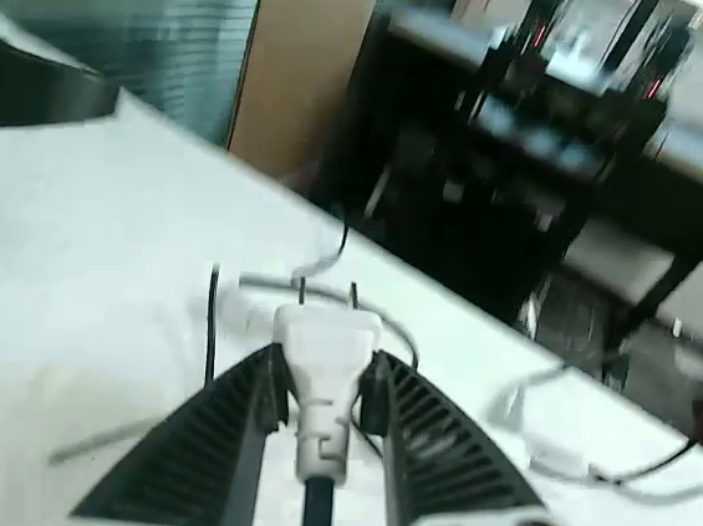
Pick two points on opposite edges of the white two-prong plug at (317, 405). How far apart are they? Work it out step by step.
Actual span ~ 4.1 cm
Opposite edges: (310, 477), (329, 306)
Span in pixels = sqrt((329 - 310)**2 + (477 - 306)**2) = 172 px
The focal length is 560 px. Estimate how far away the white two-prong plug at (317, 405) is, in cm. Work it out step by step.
Distance = focal length * actual span / span in pixels = 560 * 4.1 / 172 = 13.3 cm
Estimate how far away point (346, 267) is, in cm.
52.0
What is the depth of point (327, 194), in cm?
158.6
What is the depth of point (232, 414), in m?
0.104
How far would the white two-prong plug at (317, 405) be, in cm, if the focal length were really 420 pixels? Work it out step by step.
Distance = focal length * actual span / span in pixels = 420 * 4.1 / 172 = 10.0 cm
